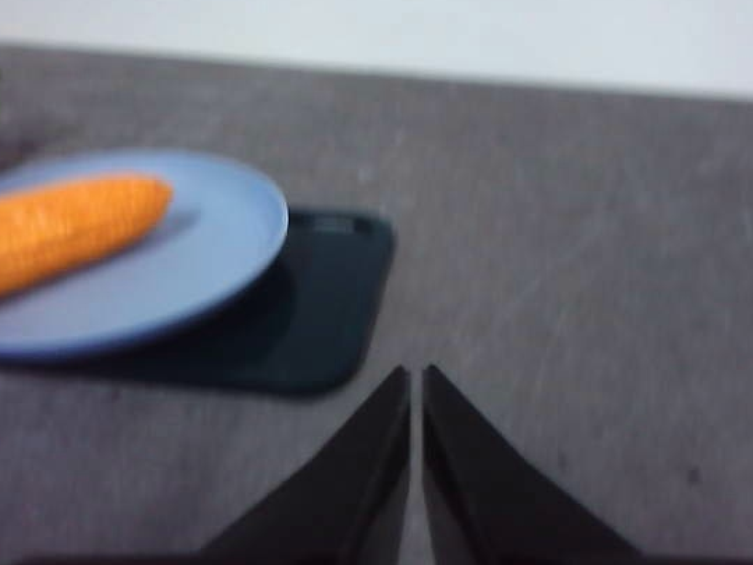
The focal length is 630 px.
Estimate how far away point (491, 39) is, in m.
0.688
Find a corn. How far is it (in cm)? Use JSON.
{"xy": [53, 232], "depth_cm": 32.6}
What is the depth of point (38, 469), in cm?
24.9
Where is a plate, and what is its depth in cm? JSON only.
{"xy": [219, 244], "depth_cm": 37.8}
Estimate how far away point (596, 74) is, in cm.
69.6
